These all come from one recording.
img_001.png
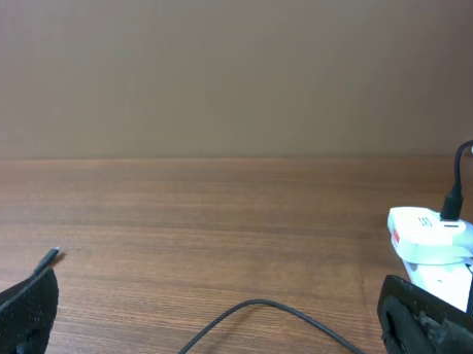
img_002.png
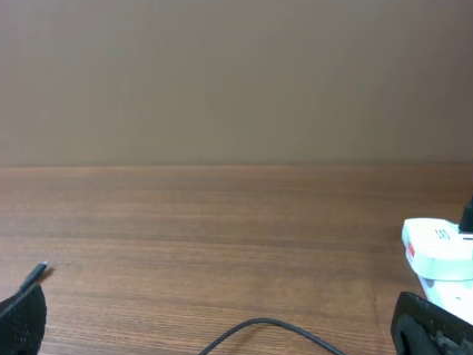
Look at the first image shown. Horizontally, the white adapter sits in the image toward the right.
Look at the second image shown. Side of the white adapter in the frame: right.
